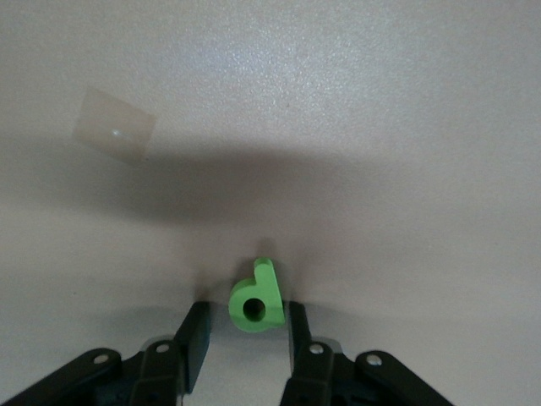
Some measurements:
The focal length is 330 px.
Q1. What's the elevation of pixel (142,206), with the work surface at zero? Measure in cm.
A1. 0.0 cm

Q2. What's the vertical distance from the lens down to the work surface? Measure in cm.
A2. 14.3 cm

